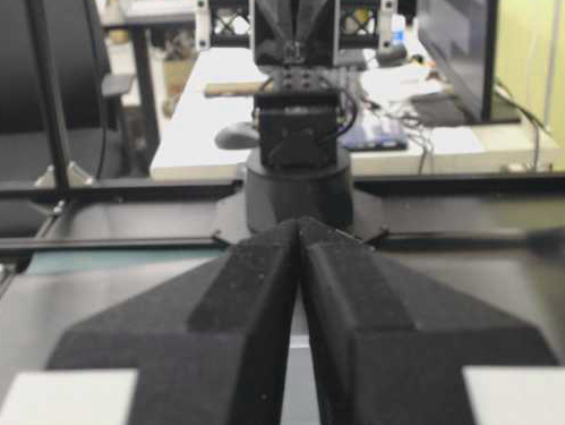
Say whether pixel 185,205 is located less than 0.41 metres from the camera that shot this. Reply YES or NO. NO
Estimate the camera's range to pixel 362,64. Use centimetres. 152.5 centimetres
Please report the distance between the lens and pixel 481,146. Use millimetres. 1145 millimetres
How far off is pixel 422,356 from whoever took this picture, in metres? 0.081 metres
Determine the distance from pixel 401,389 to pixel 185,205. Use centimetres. 85.0 centimetres
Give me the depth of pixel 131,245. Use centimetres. 81.7 centimetres
